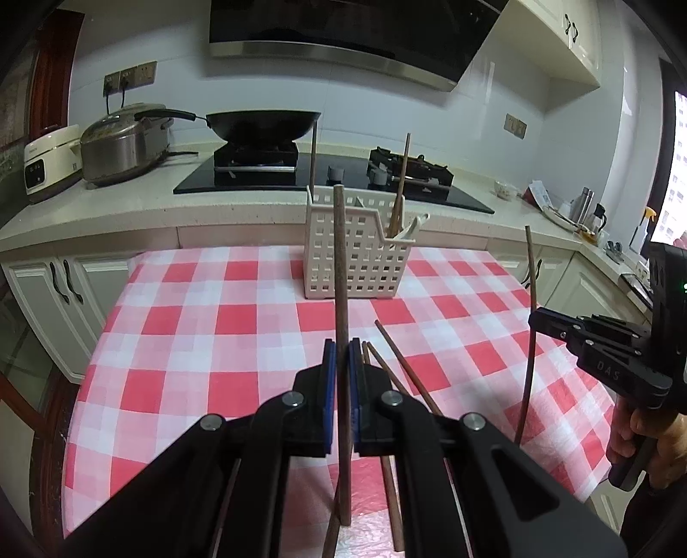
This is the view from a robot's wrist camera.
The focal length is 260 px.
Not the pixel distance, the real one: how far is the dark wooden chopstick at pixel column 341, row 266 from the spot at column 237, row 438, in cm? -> Approximately 8.8 centimeters.
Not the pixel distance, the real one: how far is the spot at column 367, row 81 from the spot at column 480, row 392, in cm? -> Approximately 103.8 centimeters.
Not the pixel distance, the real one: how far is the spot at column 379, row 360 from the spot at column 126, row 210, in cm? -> Approximately 50.2 centimeters.
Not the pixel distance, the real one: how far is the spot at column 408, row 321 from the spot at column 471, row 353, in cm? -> Approximately 10.5 centimeters.
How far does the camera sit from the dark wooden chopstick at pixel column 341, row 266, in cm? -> Approximately 12.7 centimeters.
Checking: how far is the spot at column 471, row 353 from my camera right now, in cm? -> Approximately 34.0 centimeters.
